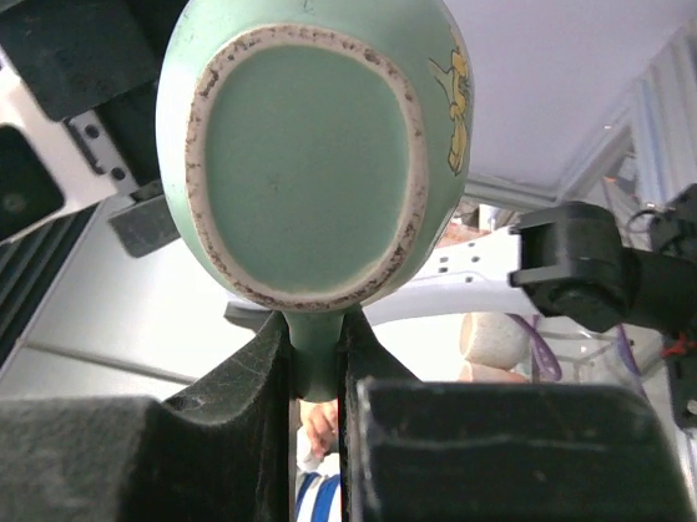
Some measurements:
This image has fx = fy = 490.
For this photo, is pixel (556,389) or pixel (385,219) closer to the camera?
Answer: The nearer one is pixel (556,389).
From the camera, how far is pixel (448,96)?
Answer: Depth: 88 mm.
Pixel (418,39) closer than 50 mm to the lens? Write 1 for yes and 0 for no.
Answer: 0
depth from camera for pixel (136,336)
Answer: 2677 mm from the camera.
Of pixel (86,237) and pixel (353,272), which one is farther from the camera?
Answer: My answer is pixel (86,237).
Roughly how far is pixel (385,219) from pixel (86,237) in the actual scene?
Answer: Around 3273 mm.
